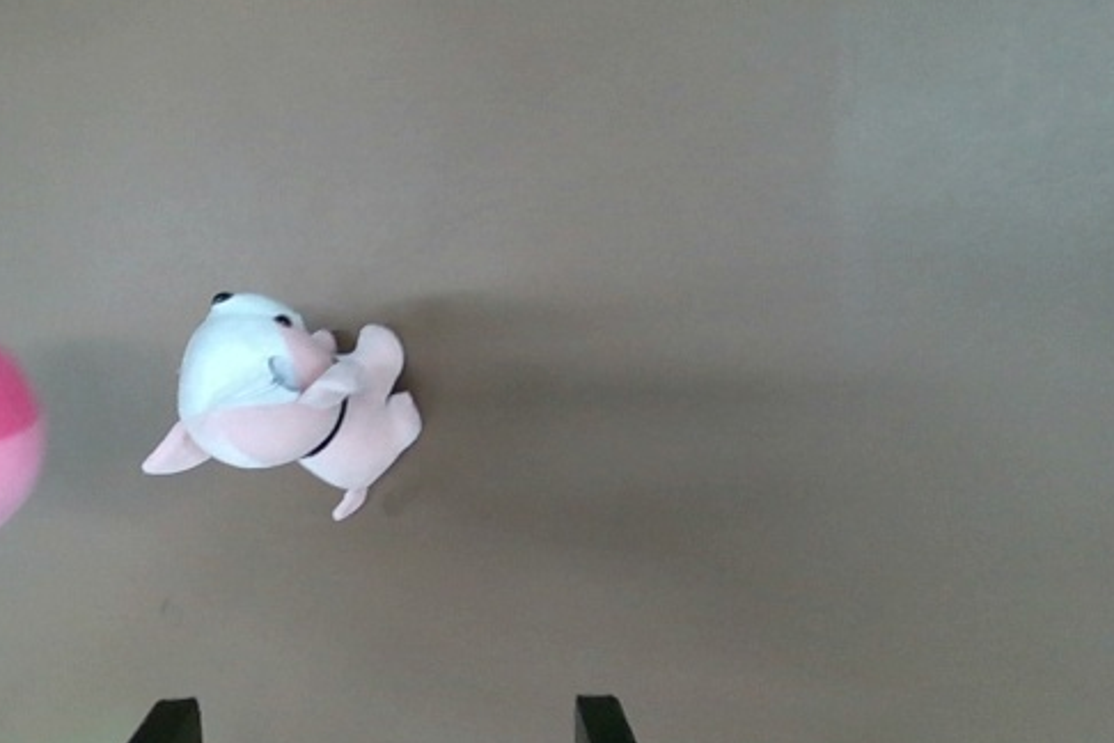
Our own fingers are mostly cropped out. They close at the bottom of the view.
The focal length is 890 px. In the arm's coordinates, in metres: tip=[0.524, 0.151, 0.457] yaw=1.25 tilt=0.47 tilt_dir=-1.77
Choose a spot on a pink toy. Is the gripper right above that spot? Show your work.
Pink toy: at (269, 390)
Going straight down, the gripper lands at: (744, 385)
Gap right in the image ~ -0.256 m
Gap up in the image ~ 0.005 m
Image right, in the arm's axes = (cos(yaw), sin(yaw)) = (cos(1.25), sin(1.25)) = (0.315, 0.949)
Image up, in the arm's axes = (-sin(yaw), cos(yaw)) = (-0.949, 0.315)
Move = gap right * image right + gap up * image up = -0.256 * (0.315, 0.949) + 0.005 * (-0.949, 0.315) = (-0.085, -0.241) m
Goal = tip + move = (0.524, 0.151) + (-0.085, -0.241) = (0.439, -0.090) m
Distance to move = sqrt((-0.085)**2 + (-0.241)**2) = 0.256 m
Lined up (within 0.02 m)? 0.256 >= 0.02, so no
